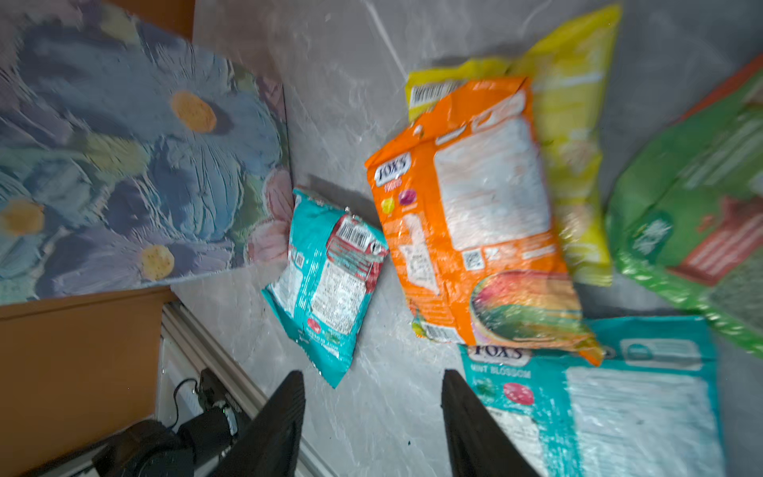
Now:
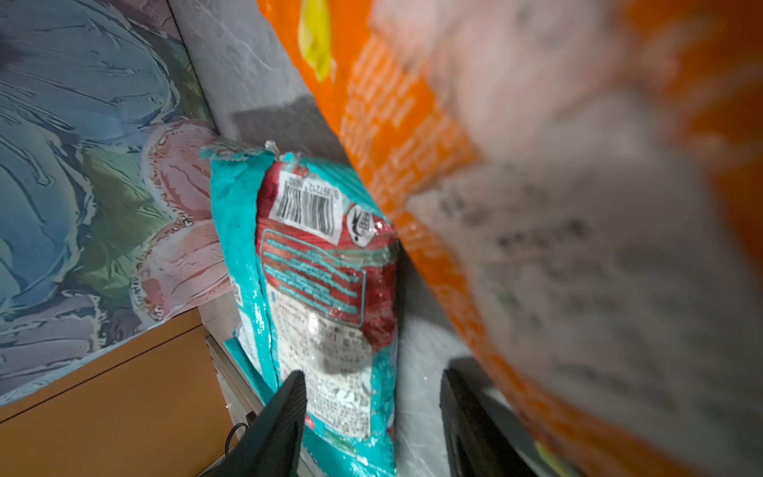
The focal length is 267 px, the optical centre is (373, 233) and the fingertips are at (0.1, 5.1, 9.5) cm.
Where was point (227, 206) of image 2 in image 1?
[312, 222]
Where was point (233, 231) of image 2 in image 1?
[314, 233]
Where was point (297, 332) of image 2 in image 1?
[335, 281]
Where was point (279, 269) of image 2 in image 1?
[336, 255]
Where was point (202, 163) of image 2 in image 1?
[284, 191]
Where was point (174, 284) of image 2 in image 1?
[259, 249]
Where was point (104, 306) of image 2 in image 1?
[235, 249]
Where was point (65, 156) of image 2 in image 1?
[240, 176]
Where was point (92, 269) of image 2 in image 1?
[235, 230]
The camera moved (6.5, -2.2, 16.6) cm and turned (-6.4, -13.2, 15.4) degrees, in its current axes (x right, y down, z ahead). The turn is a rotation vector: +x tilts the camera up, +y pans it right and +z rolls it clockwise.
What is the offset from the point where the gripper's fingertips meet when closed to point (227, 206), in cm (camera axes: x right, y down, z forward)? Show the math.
Same point in image 1: (312, 222)
Lens distortion: small
With the camera's turn undone = (312, 222) rotated by (6.4, 13.2, -15.4) degrees = (369, 201)
Shift in x = 369 - 227 = 142 px
Pixels from centre = 369 - 373 = -4 px
Depth = (focal length * move right - pixels from centre * move ahead) / shift = (267 * 6.5 - (-4) * 16.6) / 142 = (1735.5 - (-66.4)) / 142 = 1801.9 / 142 = 12.7 cm
Right of the camera = (x - centre x) * depth / focal length = (227 - 373) * 12.7 / 267 = -6.9 cm
Down from the camera = (y - centre y) * depth / focal length = (206 - 233) * 12.7 / 267 = -1.3 cm
Offset = (right, down, depth) - fingertips = (-6.9, -1.3, 12.7) - (0.1, 5.1, 9.5) = (-7.0, -6.4, 3.2) cm
Between the fingers? no
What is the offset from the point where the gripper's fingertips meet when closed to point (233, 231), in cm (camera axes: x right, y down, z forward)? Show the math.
Same point in image 1: (314, 233)
Lens distortion: small
With the camera's turn undone = (314, 233) rotated by (6.4, 13.2, -15.4) degrees = (374, 211)
Shift in x = 374 - 233 = 141 px
Pixels from centre = 374 - 373 = 1 px
Depth = (focal length * move right - pixels from centre * move ahead) / shift = (267 * 6.5 - 1 * 16.6) / 141 = (1735.5 - 16.6) / 141 = 1718.9 / 141 = 12.2 cm
Right of the camera = (x - centre x) * depth / focal length = (233 - 373) * 12.2 / 267 = -6.4 cm
Down from the camera = (y - centre y) * depth / focal length = (231 - 233) * 12.2 / 267 = -0.1 cm
Offset = (right, down, depth) - fingertips = (-6.4, -0.1, 12.2) - (0.1, 5.1, 9.5) = (-6.5, -5.2, 2.7) cm
Between the fingers? no
